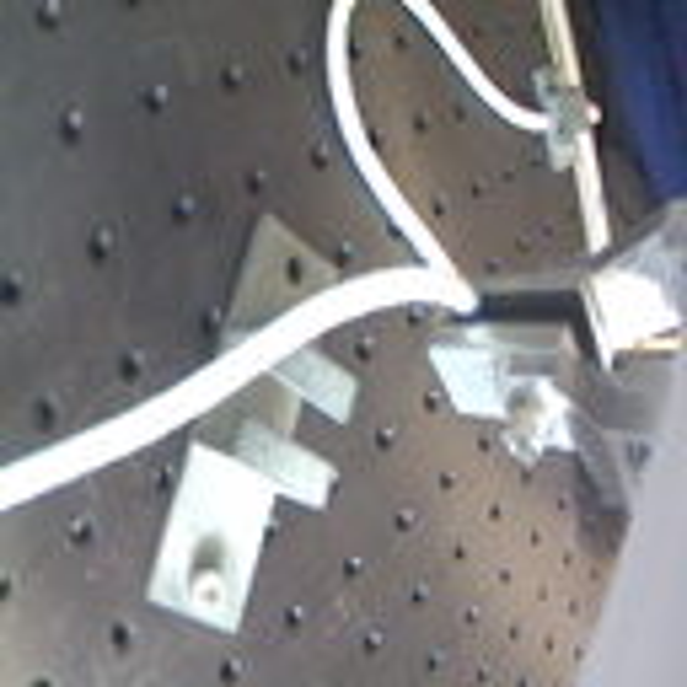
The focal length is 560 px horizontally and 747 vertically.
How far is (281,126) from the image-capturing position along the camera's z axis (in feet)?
0.55

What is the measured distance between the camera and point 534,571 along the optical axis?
0.25 m

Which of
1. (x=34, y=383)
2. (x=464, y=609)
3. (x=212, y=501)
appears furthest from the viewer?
(x=464, y=609)

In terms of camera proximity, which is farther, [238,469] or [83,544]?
[238,469]

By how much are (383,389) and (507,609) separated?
107 mm

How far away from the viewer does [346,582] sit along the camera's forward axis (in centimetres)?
18.1

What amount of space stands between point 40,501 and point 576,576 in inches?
10.12

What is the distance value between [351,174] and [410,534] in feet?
0.32

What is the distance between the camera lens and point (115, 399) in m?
0.14

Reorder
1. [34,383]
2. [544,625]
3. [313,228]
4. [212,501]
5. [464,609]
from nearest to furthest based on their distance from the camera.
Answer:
1. [34,383]
2. [212,501]
3. [313,228]
4. [464,609]
5. [544,625]

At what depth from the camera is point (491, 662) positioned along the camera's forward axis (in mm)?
228

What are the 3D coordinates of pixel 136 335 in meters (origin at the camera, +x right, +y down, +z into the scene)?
(-0.053, -0.001, 0.141)

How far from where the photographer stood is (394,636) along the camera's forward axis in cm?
19.4

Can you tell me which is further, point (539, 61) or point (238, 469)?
point (539, 61)

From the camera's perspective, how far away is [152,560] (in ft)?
0.47

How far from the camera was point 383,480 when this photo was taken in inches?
7.52

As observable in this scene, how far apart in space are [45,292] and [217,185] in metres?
0.05

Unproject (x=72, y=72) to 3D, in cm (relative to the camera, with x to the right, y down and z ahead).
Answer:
(-6.9, -5.3, 13.0)

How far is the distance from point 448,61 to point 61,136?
0.495 feet

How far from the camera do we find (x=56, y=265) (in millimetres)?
128

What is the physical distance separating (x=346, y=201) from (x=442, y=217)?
4.6cm

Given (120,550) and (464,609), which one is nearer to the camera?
(120,550)

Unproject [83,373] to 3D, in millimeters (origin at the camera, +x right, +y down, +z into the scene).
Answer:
(-64, 6, 132)
